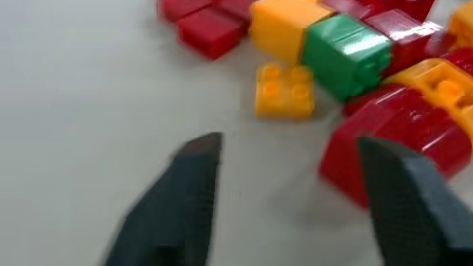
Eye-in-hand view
how wide the green block @ (346,54) is?
Just about 2 inches.

camera to the green block @ (346,54) distance pls
7 inches.

In three-dimensional space, how far apart are the yellow brick @ (282,16) and the green block @ (346,54)?
Just about 2 inches.

